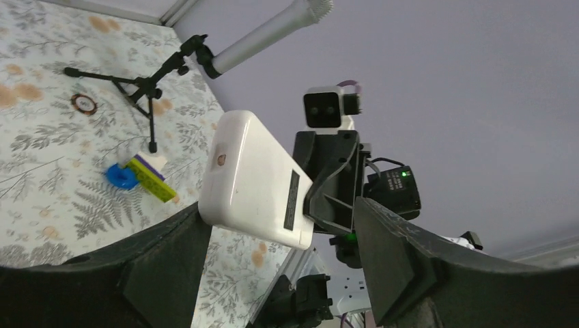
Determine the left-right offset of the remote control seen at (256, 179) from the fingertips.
Left: 1.3cm
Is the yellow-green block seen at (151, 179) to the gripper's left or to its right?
Left
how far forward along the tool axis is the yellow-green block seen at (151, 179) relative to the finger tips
22.6cm
